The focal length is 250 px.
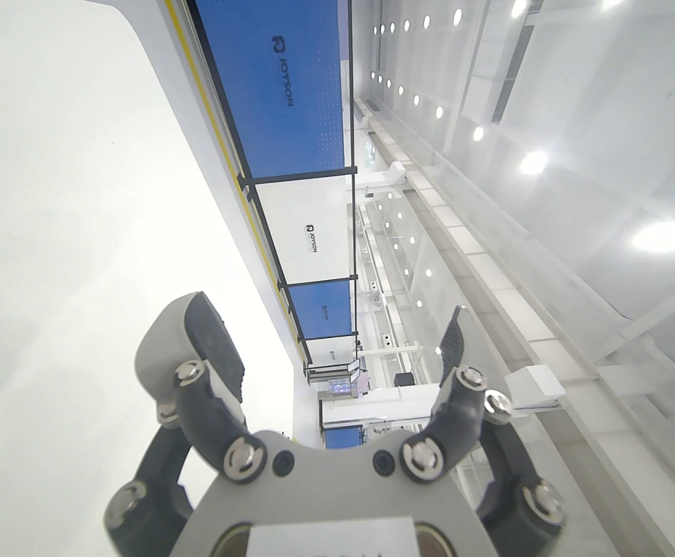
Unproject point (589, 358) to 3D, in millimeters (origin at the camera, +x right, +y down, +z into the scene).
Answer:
(2809, 711, 2516)

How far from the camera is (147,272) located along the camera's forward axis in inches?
10.96

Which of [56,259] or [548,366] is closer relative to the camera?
[56,259]

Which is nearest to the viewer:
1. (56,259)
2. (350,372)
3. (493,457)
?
(493,457)

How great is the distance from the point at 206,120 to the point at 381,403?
4.05m

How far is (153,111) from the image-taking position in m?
0.31

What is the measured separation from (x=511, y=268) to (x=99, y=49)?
13.588 ft

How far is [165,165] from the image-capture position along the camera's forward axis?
0.33 meters

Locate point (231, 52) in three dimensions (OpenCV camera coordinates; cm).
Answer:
(-69.2, -166.7, 162.3)

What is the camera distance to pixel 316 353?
160.10 inches

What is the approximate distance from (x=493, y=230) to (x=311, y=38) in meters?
3.29

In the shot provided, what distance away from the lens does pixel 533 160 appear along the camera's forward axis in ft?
8.89

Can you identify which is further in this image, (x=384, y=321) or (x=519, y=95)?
(x=384, y=321)

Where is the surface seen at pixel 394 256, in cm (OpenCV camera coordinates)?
(157.3, -89.7, 602.1)

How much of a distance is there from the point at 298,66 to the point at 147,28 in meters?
0.93

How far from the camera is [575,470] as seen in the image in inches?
96.47

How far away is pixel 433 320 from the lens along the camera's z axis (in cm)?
492.7

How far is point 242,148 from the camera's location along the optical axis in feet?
6.64

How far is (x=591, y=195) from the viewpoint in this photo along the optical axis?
2181mm

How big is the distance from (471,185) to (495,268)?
137.5 cm

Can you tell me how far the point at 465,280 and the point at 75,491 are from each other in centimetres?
451.2

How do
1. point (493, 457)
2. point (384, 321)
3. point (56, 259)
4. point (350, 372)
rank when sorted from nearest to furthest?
point (493, 457), point (56, 259), point (350, 372), point (384, 321)

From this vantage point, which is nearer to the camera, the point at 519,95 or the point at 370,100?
the point at 519,95
